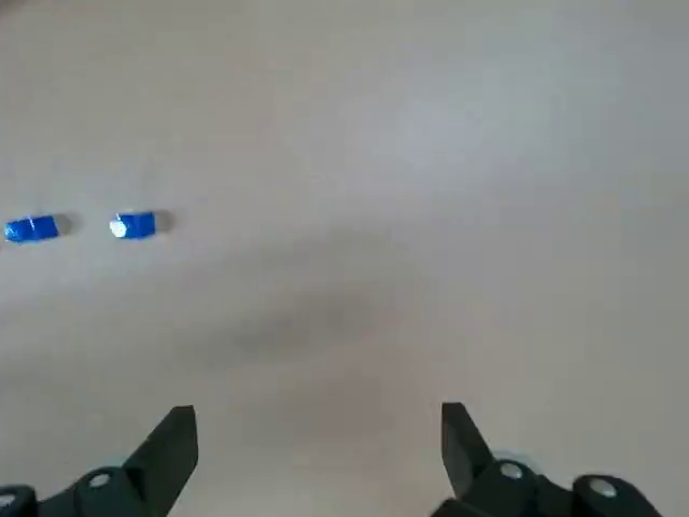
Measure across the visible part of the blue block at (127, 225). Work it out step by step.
True size ~ 5.8 cm
Edge pixels: (110, 227), (155, 224)
Apparent size = sqrt((155 - 110)**2 + (227 - 224)**2) = 45 px
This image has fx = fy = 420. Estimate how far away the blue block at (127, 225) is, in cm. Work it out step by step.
Depth = focal length * true size / apparent size = 420 * 5.8 / 45 = 54.1 cm
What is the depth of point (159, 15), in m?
0.520
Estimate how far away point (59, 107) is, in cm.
55.7
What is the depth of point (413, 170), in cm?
53.8
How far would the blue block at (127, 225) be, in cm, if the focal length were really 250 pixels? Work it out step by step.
Depth = focal length * true size / apparent size = 250 * 5.8 / 45 = 32.2 cm
